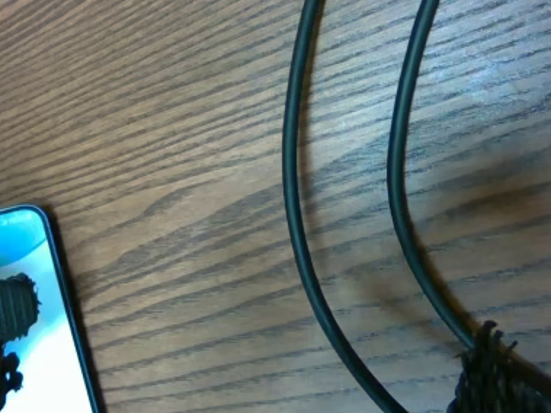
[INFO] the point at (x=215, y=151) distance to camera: 17cm
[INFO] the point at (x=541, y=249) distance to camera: 14cm
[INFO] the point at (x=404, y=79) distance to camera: 14cm
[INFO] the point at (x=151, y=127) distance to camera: 18cm
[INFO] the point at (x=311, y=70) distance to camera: 15cm
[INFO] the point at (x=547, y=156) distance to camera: 13cm
